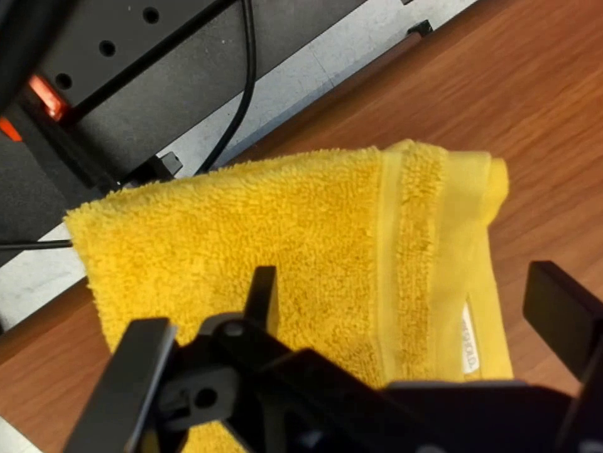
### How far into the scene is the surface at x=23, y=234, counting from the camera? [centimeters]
It's about 23.7 cm away.

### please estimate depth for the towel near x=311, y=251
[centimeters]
Its depth is about 18.7 cm.

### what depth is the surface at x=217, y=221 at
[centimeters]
Estimated at 17.9 cm.

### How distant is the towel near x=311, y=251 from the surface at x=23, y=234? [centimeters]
They're about 15.0 cm apart.

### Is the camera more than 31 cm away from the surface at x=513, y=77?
nope

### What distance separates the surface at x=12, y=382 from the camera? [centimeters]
Estimated at 22.1 cm.

